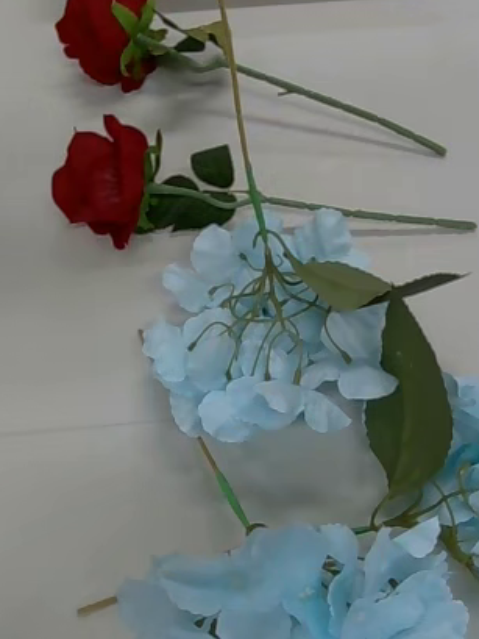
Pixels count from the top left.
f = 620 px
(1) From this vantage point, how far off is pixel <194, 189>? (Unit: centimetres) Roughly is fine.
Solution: It's roughly 47 cm from the lens.
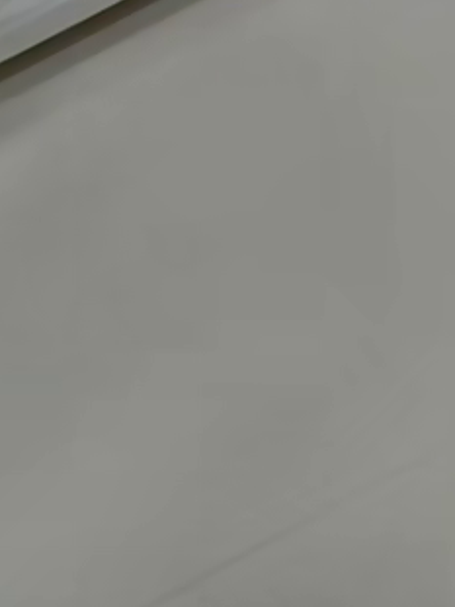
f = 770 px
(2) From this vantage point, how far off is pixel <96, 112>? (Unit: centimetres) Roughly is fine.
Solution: It's roughly 58 cm from the lens.
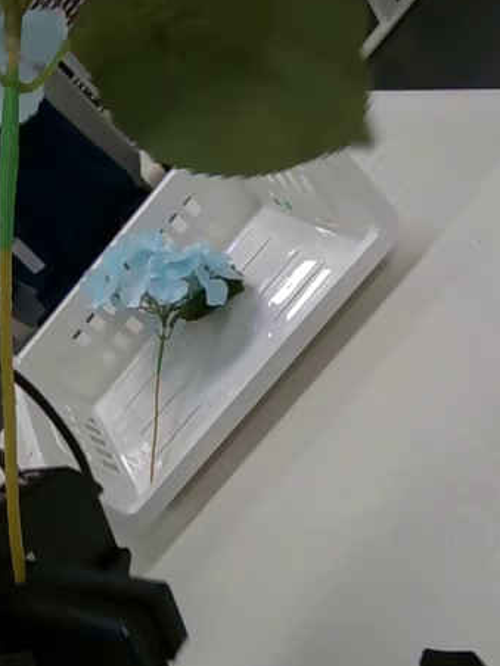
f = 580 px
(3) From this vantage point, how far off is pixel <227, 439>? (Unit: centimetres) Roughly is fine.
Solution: It's roughly 53 cm from the lens.
